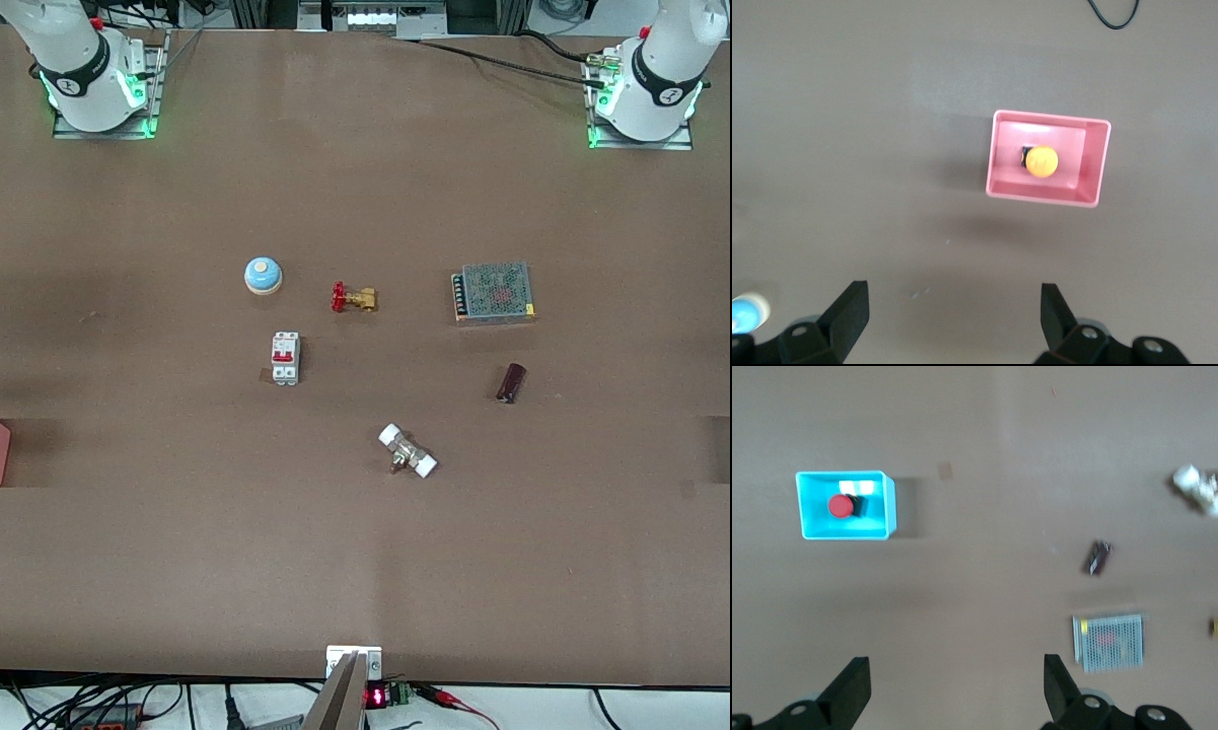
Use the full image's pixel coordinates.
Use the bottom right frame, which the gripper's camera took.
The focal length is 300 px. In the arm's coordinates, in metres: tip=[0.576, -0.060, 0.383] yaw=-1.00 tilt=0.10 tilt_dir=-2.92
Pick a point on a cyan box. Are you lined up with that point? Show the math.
Cyan box: at (889, 506)
Where the gripper would land: (979, 545)
Error right in the picture ~ -0.146 m
Error up in the picture ~ 0.077 m
Picture right, in the arm's axes = (cos(yaw), sin(yaw)) = (cos(-1.00), sin(-1.00)) = (0.540, -0.841)
Picture up, in the arm's axes = (-sin(yaw), cos(yaw)) = (0.841, 0.540)
Move = error right * picture right + error up * picture up = -0.146 * (0.540, -0.841) + 0.077 * (0.841, 0.540) = (-0.014, 0.164) m
Goal = tip + move = (0.576, -0.060) + (-0.014, 0.164) = (0.562, 0.104) m
Length of the move = sqrt((-0.014)**2 + 0.164**2) = 0.165 m
Lined up (within 0.02 m)? 0.165 >= 0.02, so no
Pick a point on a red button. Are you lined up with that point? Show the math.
Red button: at (840, 505)
Where the gripper would land: (979, 545)
Error right in the picture ~ -0.215 m
Error up in the picture ~ 0.082 m
Picture right, in the arm's axes = (cos(yaw), sin(yaw)) = (cos(-1.00), sin(-1.00)) = (0.540, -0.841)
Picture up, in the arm's axes = (-sin(yaw), cos(yaw)) = (0.841, 0.540)
Move = error right * picture right + error up * picture up = -0.215 * (0.540, -0.841) + 0.082 * (0.841, 0.540) = (-0.047, 0.225) m
Goal = tip + move = (0.576, -0.060) + (-0.047, 0.225) = (0.529, 0.165) m
Length of the move = sqrt((-0.047)**2 + 0.225**2) = 0.230 m
Lined up (within 0.02 m)? 0.230 >= 0.02, so no
